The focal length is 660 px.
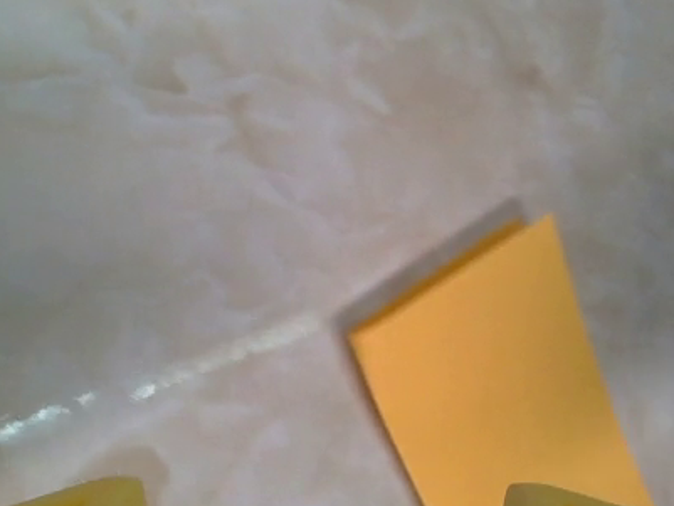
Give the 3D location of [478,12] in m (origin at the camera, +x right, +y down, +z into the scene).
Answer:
(0.053, -0.090, 0.251)

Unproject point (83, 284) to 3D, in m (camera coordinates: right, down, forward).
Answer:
(-0.058, 0.007, 0.149)

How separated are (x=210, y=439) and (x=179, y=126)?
7.9 centimetres

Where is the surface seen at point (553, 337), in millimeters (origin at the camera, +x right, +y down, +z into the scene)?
(77, 30, 237)

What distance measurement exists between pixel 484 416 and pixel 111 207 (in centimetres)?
13.1

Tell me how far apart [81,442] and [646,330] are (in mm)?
225

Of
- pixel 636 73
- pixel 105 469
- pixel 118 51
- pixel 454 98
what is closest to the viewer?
pixel 105 469

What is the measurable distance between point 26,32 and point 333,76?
0.088 meters

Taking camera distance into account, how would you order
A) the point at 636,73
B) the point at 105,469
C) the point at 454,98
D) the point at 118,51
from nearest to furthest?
the point at 105,469
the point at 118,51
the point at 454,98
the point at 636,73

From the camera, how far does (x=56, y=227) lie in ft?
0.487

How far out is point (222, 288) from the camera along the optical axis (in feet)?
0.553

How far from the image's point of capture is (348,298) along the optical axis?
0.191 meters

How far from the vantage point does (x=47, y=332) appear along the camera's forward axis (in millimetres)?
143

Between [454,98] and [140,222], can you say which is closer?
[140,222]

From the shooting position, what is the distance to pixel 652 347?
0.272 metres

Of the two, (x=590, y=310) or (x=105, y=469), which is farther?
(x=590, y=310)

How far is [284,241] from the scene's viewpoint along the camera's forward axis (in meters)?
0.182

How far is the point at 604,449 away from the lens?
24.1 cm

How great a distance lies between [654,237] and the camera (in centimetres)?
28.9

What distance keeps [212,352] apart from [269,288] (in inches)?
0.94

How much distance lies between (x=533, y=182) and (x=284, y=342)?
0.124 metres

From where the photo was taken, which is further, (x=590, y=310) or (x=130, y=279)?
(x=590, y=310)

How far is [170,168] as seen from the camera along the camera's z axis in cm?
16.7
